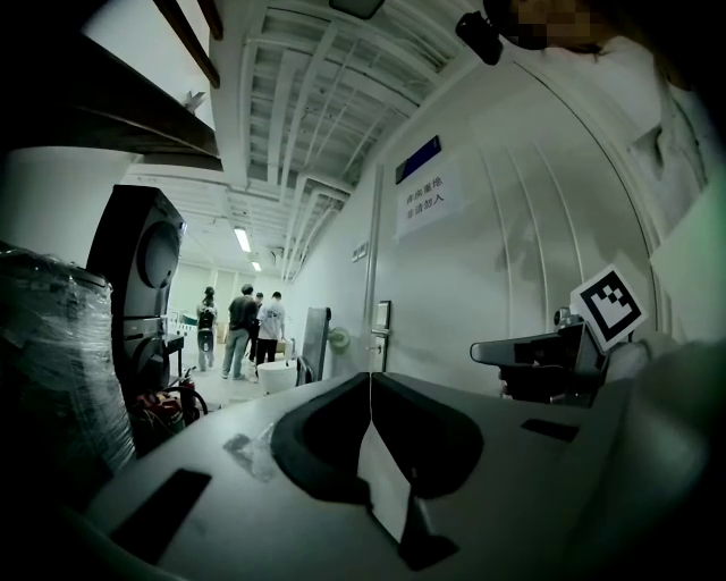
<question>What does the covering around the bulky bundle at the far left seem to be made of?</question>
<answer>Clear plastic wrap</answer>
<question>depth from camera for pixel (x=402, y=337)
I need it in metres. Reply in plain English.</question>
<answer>I'd say 0.60 m.</answer>
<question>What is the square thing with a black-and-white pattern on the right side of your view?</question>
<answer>A fiducial marker tag</answer>
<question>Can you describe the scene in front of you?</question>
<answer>I'm in a white indoor space with exposed pipes and beams overhead, facing a closed door with a paper notice on it. Several people are standing farther down the room on the left, past some black machines and a bundle covered in clear wrap. My gripper is at the bottom of the view, and part of a person in a light top is visible at the upper right.</answer>
